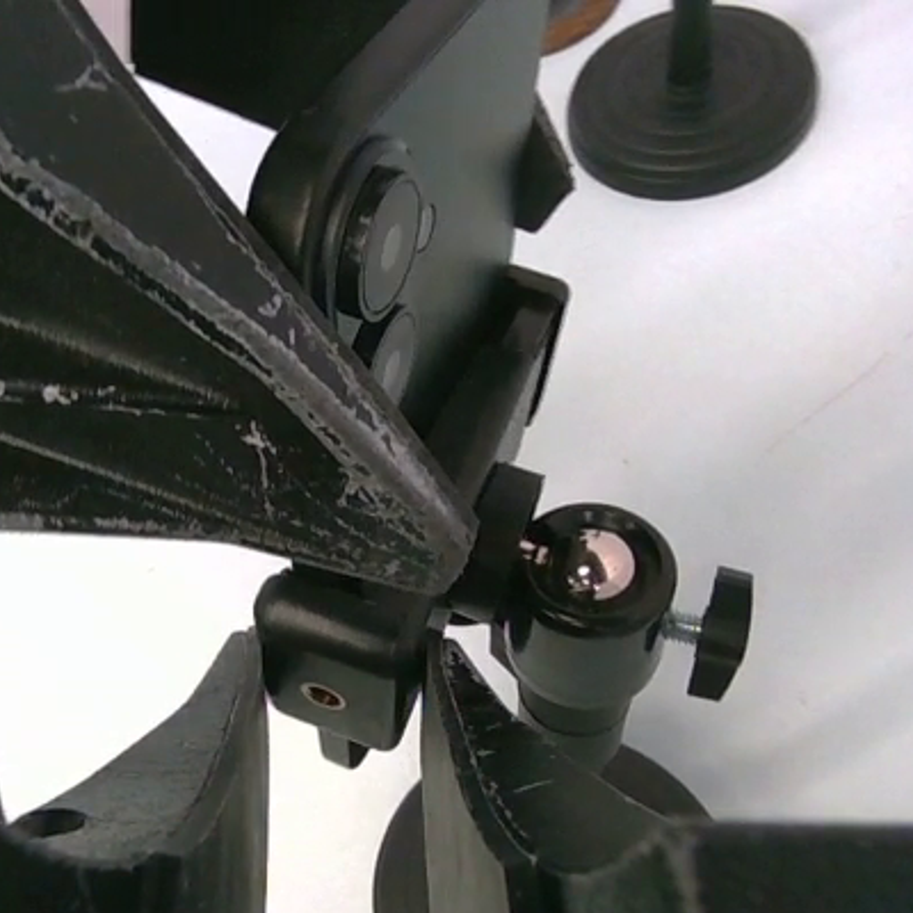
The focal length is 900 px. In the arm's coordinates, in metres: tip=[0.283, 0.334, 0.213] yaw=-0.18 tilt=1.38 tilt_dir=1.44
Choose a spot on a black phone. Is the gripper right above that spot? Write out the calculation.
Black phone: at (382, 199)
Where the gripper would land: (352, 655)
Gap right in the image ≈ 0.023 m
Gap up in the image ≈ 0.025 m
Image right, in the arm's axes = (cos(yaw), sin(yaw)) = (cos(-0.18), sin(-0.18)) = (0.984, -0.179)
Image up, in the arm's axes = (-sin(yaw), cos(yaw)) = (0.179, 0.984)
Move = gap right × image right + gap up × image up = 0.023 × (0.984, -0.179) + 0.025 × (0.179, 0.984) = (0.027, 0.020) m
New position = tip + move = (0.283, 0.334) + (0.027, 0.020) = (0.310, 0.354) m
Length of the move = √(0.027² + 0.020²) = 0.034 m
Lined up (within 0.02 m)? 0.034 ≥ 0.02, so no
